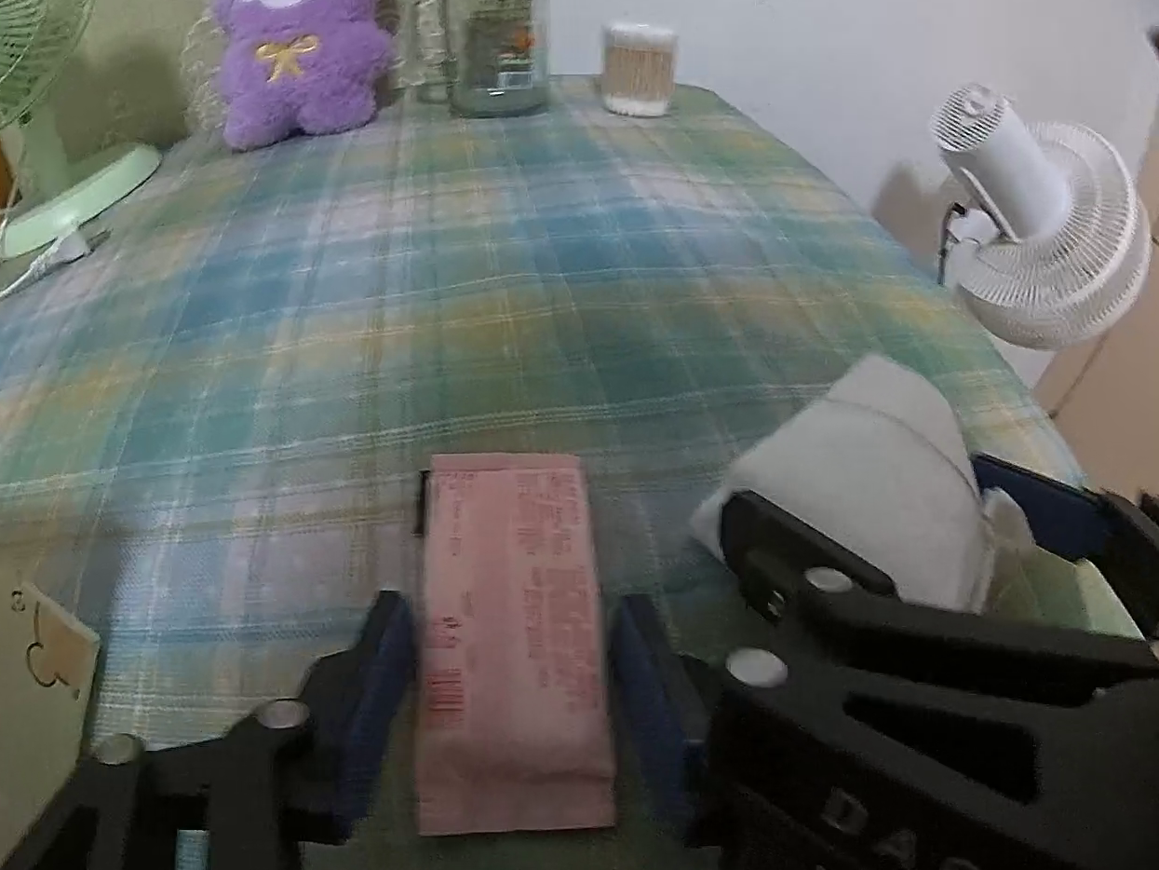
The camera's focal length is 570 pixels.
How far away from the viewer does the pink packet sit? approximately 10.6 centimetres
Determine the physical width of the pink packet. approximately 3.8 centimetres
